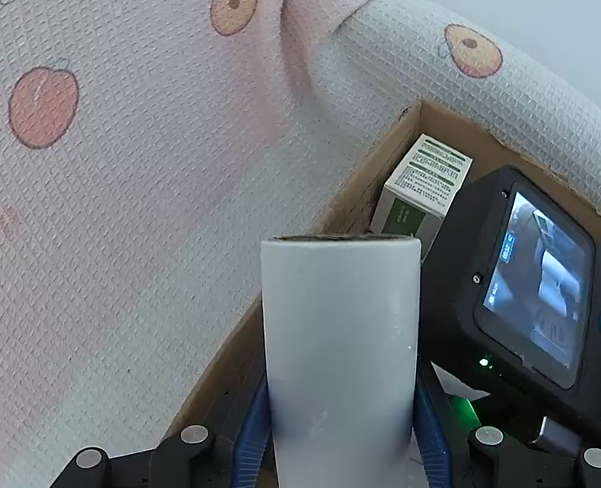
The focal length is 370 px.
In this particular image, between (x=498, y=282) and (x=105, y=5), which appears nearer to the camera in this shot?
(x=498, y=282)

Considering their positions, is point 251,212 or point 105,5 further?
point 251,212

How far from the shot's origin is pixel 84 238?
0.286 m

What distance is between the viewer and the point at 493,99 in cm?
26.8

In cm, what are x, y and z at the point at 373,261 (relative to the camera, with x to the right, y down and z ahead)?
(1.8, 0.4, 9.0)

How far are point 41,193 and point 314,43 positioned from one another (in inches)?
10.77

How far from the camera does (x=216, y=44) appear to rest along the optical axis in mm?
333

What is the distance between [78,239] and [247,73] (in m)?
0.233

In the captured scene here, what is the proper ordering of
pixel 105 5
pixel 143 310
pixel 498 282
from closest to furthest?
1. pixel 498 282
2. pixel 105 5
3. pixel 143 310

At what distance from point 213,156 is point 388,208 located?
0.661 feet

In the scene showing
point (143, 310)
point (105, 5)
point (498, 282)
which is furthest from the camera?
point (143, 310)

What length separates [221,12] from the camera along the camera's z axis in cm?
32.2

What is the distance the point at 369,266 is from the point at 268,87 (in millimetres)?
326

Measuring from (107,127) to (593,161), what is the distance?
41.8 cm

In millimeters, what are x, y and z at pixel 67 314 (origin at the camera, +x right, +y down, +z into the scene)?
(-206, 56, 276)

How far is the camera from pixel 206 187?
36.9 cm

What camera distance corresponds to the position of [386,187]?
0.244 metres

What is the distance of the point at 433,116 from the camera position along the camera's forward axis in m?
0.284

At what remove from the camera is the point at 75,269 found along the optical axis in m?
0.281

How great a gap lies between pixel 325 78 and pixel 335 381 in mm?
321

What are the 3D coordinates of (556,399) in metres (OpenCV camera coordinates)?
(0.084, 0.051, 0.094)

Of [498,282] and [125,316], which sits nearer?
[498,282]

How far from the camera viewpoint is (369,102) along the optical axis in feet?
1.112
